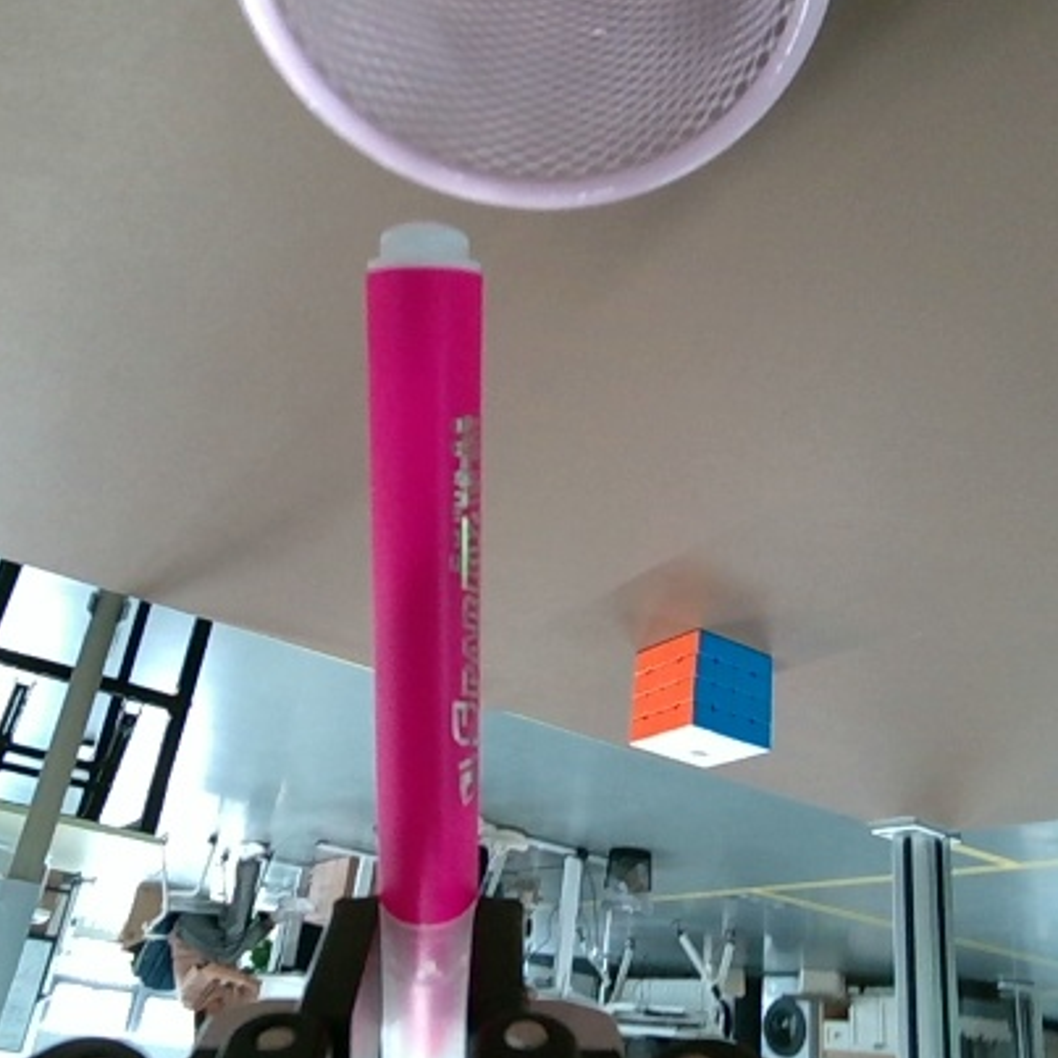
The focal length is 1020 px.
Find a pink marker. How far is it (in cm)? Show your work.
Position in the image: (423, 586)
Edges: (374, 678), (479, 678)
Size in pixels = 479 − 374 = 105 px
Physical size ≈ 1.4 cm
Depth = focal length × physical size / size in pixels = 1020 × 1.4 / 105 = 13.6 cm
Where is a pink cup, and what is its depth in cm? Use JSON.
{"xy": [536, 64], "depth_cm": 18.7}
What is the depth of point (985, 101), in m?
0.261
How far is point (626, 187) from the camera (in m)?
0.171
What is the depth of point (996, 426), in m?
0.382
